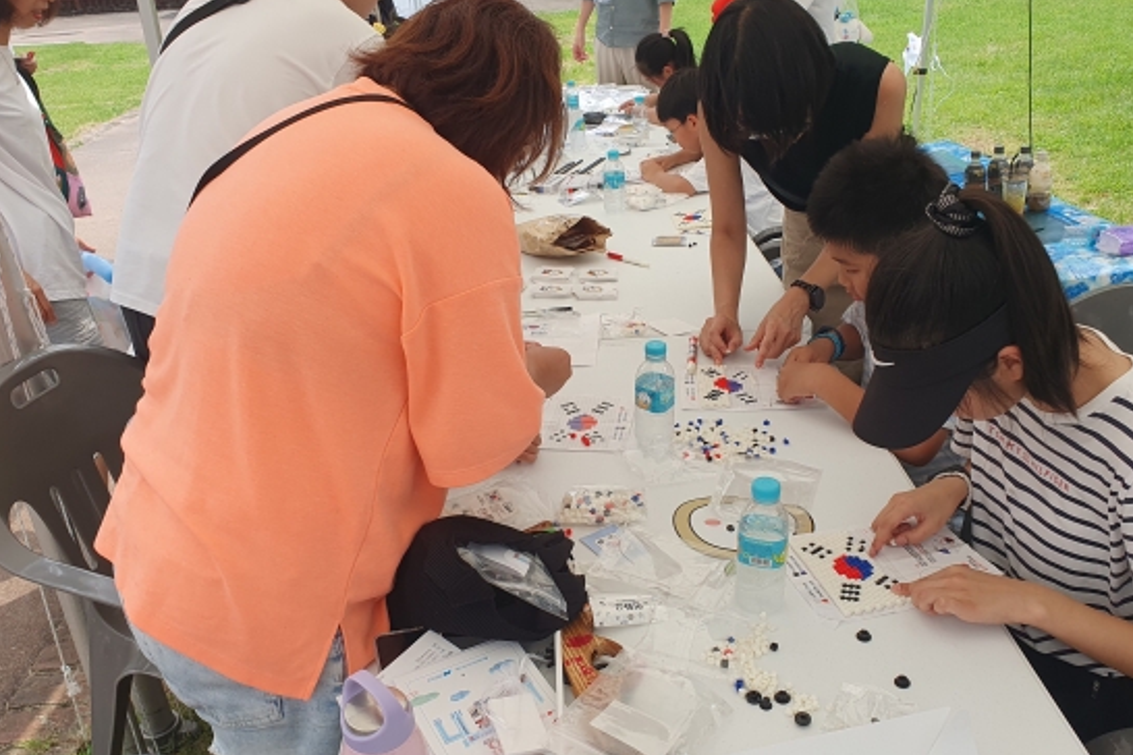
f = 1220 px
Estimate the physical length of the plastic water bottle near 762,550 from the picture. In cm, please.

About 16.2 centimeters.

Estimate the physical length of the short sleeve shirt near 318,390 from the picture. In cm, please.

About 57.5 centimeters.

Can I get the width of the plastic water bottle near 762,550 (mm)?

About 54 millimeters.

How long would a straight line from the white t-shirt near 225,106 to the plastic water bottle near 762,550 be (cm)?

About 113.2 centimeters.

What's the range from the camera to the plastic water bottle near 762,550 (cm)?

About 140.8 centimeters.

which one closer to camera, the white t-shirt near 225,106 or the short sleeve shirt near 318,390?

The short sleeve shirt.

